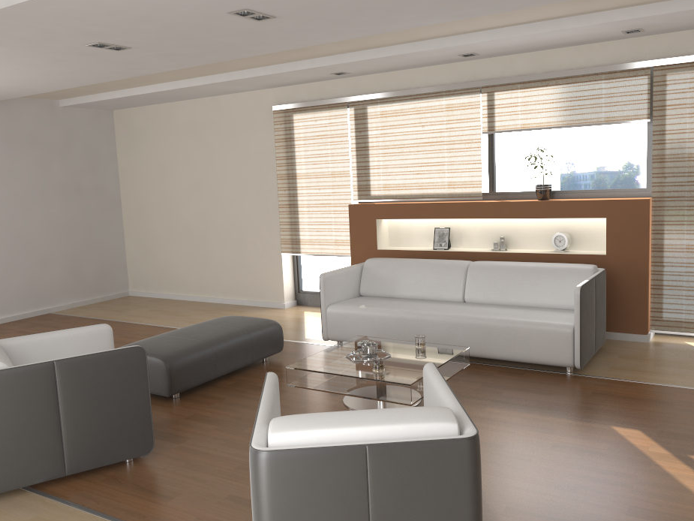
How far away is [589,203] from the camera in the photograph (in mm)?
5709

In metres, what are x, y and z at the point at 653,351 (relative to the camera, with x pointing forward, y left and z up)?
(5.32, -2.44, -0.73)

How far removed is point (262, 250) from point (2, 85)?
3142 mm

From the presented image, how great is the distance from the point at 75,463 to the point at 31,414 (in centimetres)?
36

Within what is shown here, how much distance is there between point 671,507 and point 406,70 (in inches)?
187

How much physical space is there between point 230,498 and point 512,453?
149cm

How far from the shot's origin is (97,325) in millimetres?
4118

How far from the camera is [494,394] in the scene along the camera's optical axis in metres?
4.48

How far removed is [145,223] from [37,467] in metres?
5.84

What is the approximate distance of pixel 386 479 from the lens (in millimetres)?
2126

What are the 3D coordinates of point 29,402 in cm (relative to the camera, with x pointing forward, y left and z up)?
(327, 156, -70)

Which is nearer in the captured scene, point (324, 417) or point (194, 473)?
point (324, 417)

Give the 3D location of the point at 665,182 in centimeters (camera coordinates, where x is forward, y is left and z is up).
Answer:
(545, -260, 64)

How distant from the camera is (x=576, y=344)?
473cm

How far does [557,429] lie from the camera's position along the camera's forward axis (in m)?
3.85

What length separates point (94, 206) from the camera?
28.5ft

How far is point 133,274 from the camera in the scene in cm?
910

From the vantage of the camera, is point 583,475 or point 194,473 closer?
point 583,475

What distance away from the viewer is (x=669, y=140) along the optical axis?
17.7ft

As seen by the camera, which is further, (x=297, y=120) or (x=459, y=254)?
(x=297, y=120)

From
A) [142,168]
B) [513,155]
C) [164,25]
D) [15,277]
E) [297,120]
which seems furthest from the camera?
[142,168]

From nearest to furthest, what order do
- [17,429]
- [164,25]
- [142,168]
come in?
1. [17,429]
2. [164,25]
3. [142,168]

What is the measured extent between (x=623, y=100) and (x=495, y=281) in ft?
5.99
